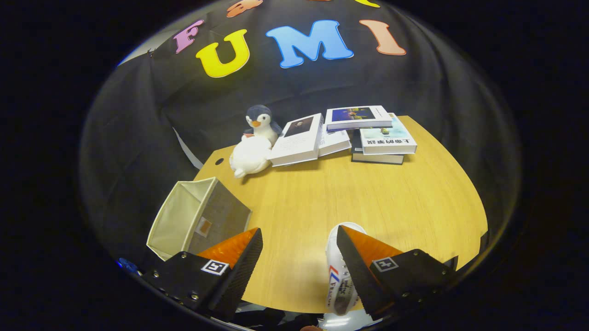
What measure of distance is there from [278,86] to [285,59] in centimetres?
16.6

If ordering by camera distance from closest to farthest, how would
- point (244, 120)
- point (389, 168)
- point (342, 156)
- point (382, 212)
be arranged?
1. point (382, 212)
2. point (389, 168)
3. point (342, 156)
4. point (244, 120)

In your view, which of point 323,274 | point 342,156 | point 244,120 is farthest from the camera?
point 244,120

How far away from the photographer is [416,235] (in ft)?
0.716

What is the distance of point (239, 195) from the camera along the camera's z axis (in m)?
0.496

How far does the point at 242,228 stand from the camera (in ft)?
1.189

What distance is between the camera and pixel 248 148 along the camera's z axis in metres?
0.494

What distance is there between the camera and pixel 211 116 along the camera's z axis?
75.0 centimetres

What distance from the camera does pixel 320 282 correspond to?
224 mm

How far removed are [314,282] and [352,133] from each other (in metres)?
0.512

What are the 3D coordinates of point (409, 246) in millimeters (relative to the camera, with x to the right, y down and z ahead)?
(226, 177, 207)

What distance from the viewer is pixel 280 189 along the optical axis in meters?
0.451

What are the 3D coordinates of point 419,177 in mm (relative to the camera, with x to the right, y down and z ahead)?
(326, 18, 313)

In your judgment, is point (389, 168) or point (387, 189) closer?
point (387, 189)

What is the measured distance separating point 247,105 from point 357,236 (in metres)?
0.826

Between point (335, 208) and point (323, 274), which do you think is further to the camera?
point (335, 208)

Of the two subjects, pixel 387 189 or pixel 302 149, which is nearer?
pixel 387 189

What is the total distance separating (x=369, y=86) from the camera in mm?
562

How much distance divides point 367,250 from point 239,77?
86.6 centimetres

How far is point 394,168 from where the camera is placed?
1.206 ft

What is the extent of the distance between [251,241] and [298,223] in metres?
0.253

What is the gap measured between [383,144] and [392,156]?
0.166 feet

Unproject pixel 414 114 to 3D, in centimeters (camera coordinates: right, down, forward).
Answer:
(65.5, -37.2, 60.7)
